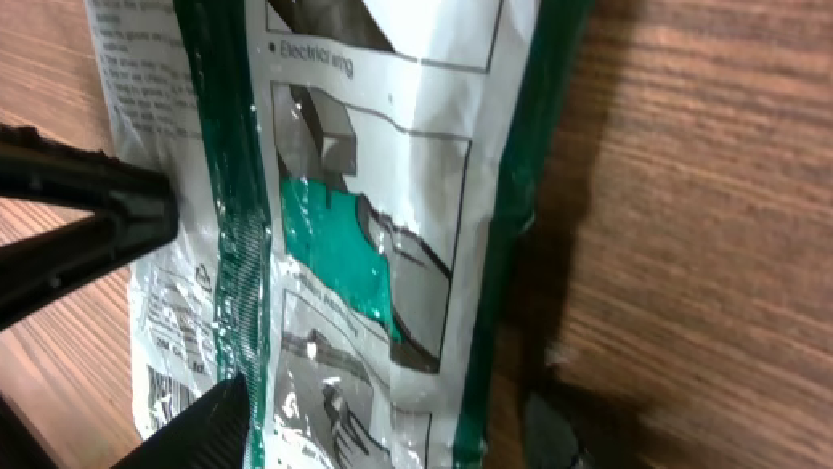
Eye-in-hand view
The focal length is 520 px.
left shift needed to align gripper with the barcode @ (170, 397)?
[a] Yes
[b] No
a
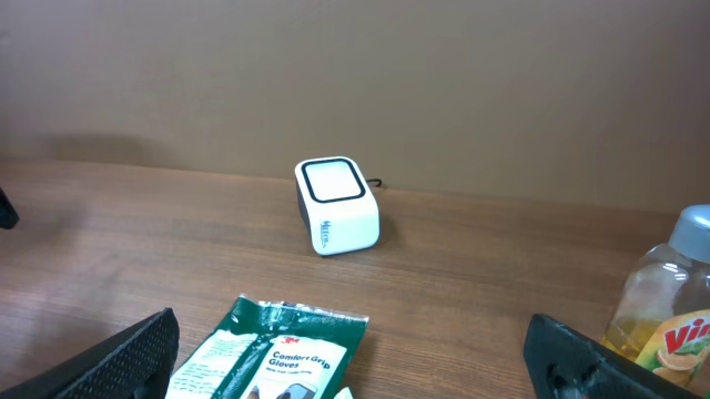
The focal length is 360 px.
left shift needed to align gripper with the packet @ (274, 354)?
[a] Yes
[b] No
a
